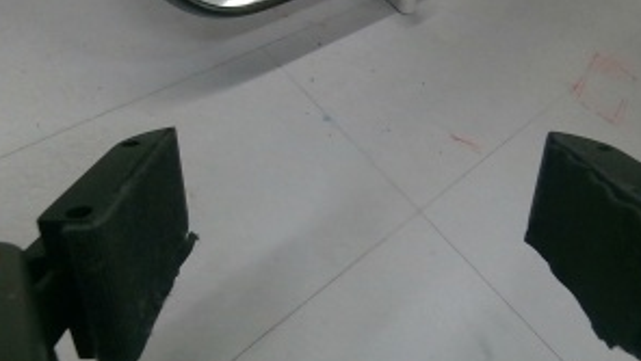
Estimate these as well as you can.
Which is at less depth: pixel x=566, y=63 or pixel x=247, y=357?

pixel x=247, y=357

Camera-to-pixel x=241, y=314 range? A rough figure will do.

136 mm

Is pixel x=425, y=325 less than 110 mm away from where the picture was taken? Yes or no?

no

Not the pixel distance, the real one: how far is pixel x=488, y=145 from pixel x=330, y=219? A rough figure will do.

79 mm

